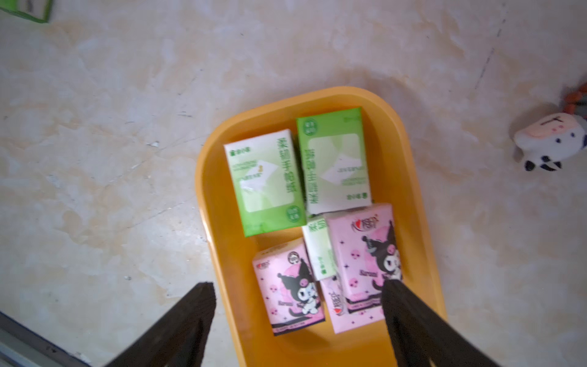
If someone said the pink rectangular tissue packet at pixel (361,230) is to the right of the green packet at pixel (261,157) in this photo, would they be wrong?
no
To line the green packet at pixel (261,157) up horizontally with the pink rectangular tissue packet at pixel (361,230) in the image, which way should it not slide, left or right?
left
